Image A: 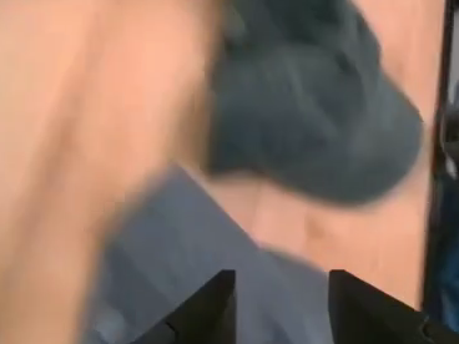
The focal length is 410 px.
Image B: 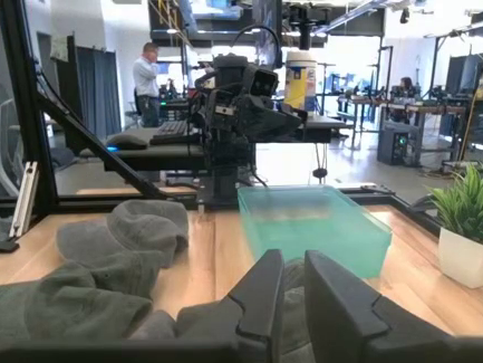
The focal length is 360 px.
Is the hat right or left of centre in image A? right
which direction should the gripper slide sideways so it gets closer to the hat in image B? left
